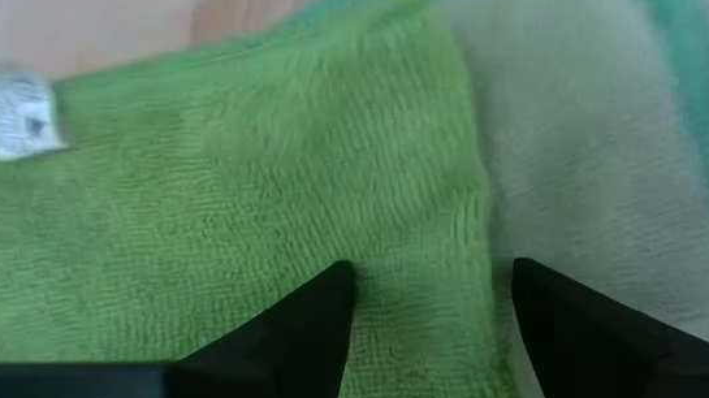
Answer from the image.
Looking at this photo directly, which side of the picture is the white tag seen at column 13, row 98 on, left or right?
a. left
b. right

a. left

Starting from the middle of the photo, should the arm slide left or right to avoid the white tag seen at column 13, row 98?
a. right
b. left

a. right

